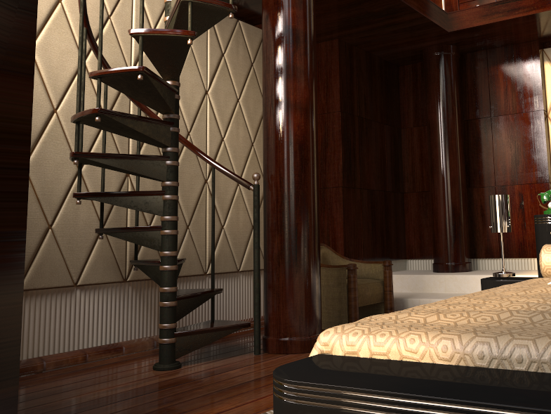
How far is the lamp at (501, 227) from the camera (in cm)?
299.2
